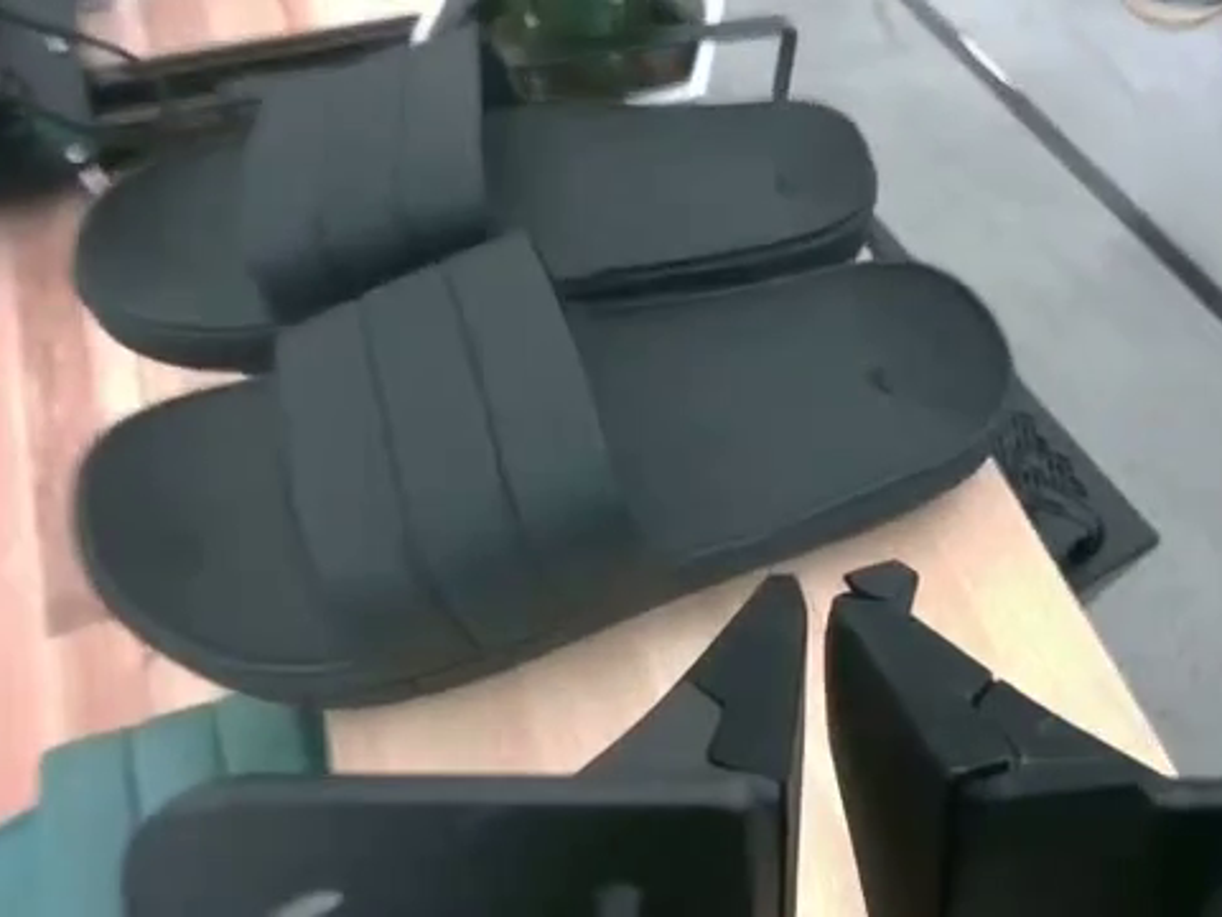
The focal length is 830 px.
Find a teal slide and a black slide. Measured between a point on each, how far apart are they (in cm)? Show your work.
Teal slide: at (156, 752), depth ≈ 27.2 cm
Black slide: at (383, 169), depth ≈ 22.2 cm
Gap in the image plane ≈ 20.0 cm
Depth gap = 27.2 - 22.2 = 5.0 cm
Total distance = √(gap in the image plane² + depth gap²) = √(20.0² + 5.0²) = 20.6 cm
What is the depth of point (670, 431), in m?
0.222
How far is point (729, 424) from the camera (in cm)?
22.5
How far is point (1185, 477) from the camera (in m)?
1.511
